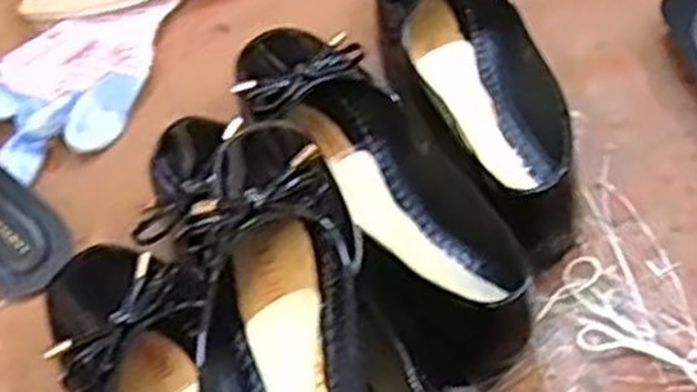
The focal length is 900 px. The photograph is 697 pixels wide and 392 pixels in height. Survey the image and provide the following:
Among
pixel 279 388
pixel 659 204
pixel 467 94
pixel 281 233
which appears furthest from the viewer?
pixel 467 94

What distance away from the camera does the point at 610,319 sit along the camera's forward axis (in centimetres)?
45.6

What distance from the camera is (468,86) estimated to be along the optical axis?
54.1 centimetres

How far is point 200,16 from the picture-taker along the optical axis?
0.607 meters

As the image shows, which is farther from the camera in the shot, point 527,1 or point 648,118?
point 527,1

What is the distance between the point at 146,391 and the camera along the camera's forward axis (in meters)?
0.470

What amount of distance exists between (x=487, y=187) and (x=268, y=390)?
0.475ft

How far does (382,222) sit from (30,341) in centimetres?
19.7

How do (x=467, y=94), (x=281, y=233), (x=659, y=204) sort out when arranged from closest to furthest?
(x=281, y=233) < (x=659, y=204) < (x=467, y=94)

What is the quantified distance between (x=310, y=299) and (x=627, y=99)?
0.240m

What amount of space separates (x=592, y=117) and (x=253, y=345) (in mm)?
249

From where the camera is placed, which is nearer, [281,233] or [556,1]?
[281,233]

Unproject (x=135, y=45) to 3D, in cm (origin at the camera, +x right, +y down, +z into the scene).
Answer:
(-13.5, -9.6, 59.1)

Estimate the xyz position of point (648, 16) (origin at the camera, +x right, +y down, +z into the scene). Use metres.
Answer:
(0.189, -0.113, 0.547)

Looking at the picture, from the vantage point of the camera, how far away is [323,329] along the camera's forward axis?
40.6cm

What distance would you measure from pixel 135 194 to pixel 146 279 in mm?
97

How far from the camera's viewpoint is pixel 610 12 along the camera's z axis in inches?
22.19

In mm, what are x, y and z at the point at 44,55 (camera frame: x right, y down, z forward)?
(-193, -90, 599)

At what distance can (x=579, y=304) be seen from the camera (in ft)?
1.524

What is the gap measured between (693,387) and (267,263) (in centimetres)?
21.7

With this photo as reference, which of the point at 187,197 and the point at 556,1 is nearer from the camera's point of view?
the point at 187,197

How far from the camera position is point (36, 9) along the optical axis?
640mm

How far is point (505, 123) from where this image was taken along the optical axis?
52.1 centimetres
